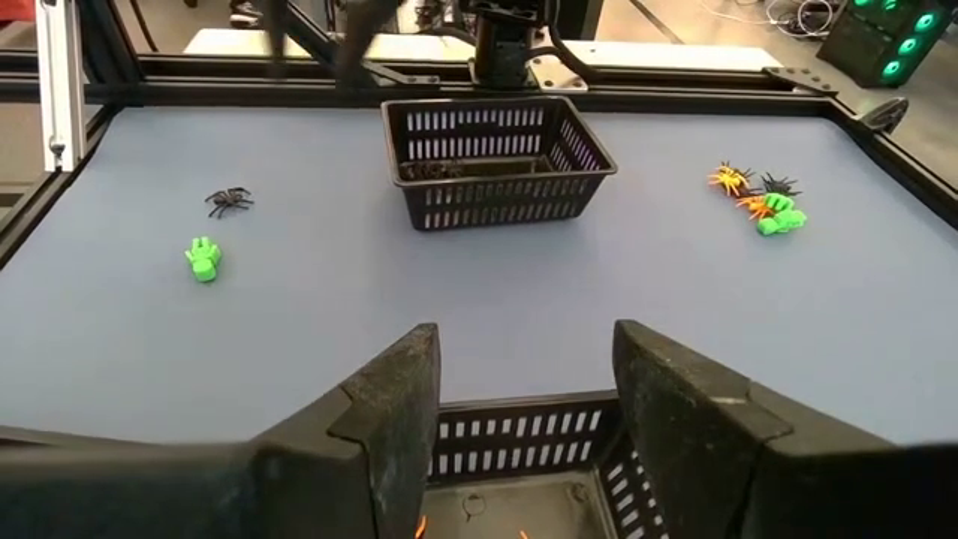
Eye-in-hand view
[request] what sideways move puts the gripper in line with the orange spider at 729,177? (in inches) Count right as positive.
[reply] +8.3
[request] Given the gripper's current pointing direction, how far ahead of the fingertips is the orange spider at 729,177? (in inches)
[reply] 13.2
